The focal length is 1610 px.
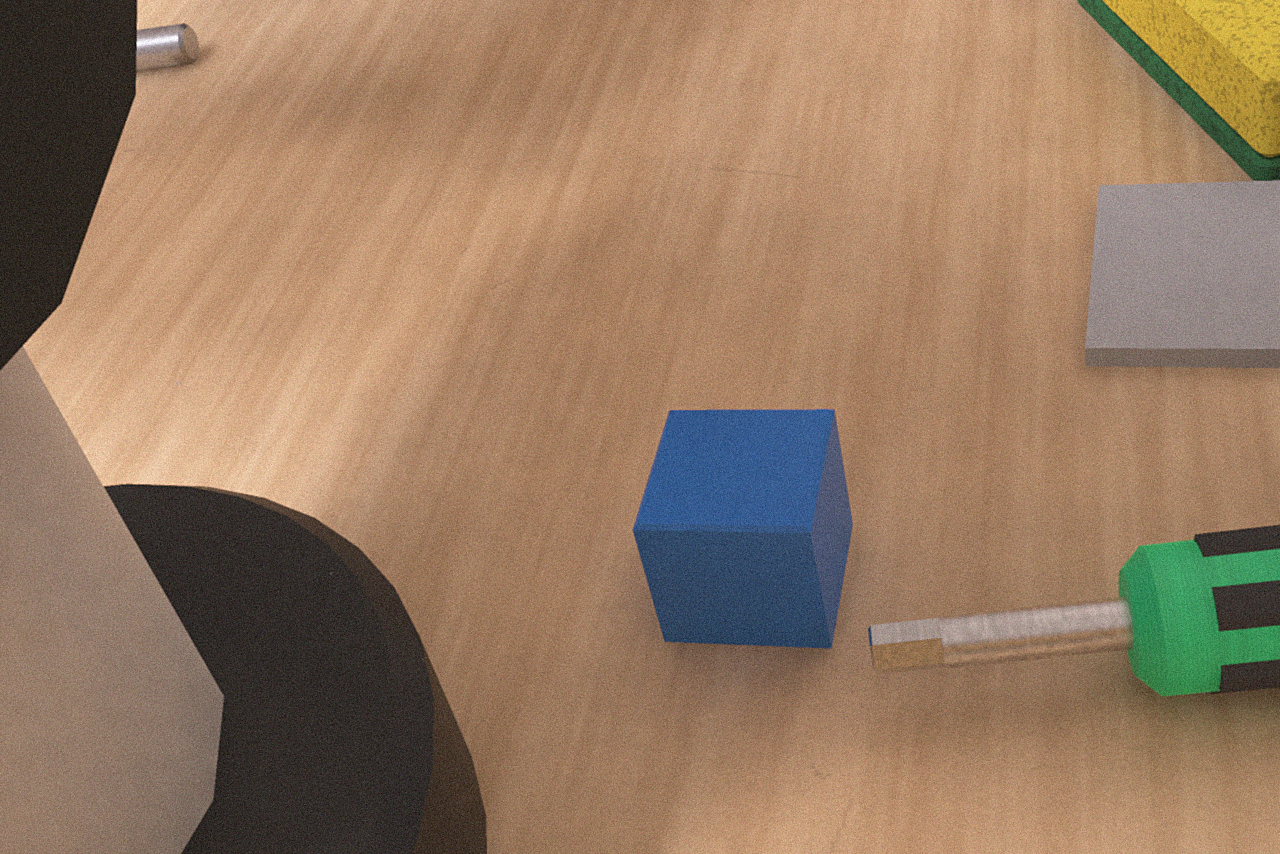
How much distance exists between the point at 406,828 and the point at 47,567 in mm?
54

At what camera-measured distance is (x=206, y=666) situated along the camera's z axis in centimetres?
21.1

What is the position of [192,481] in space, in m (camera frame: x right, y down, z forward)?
(-0.086, 0.010, 0.308)

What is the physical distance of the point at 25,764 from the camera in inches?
6.71

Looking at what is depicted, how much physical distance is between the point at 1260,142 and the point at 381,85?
219mm

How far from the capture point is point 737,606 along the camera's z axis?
0.243 meters

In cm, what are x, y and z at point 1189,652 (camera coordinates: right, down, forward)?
(7.3, 3.0, 21.3)

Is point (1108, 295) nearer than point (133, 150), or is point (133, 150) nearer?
point (1108, 295)

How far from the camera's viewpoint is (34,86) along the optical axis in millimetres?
142

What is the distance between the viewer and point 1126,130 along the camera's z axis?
334mm

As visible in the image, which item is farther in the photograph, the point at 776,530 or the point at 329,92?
the point at 329,92

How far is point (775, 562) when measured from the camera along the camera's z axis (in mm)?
234

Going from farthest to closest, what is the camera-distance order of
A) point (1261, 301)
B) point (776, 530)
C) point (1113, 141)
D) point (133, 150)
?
point (133, 150) → point (1113, 141) → point (1261, 301) → point (776, 530)

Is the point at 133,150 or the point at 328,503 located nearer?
the point at 328,503

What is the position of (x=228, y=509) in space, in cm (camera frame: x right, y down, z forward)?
(-6.2, 1.3, 24.4)

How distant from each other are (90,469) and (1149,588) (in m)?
0.136

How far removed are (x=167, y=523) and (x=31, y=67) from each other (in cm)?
11.4

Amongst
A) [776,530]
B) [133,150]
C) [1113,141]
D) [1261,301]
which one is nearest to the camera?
[776,530]

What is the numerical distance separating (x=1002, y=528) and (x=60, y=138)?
16.3 centimetres

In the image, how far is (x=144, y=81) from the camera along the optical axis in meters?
0.447

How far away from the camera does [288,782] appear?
0.201m

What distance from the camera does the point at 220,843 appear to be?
0.644 ft

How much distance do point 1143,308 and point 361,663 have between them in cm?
15.3
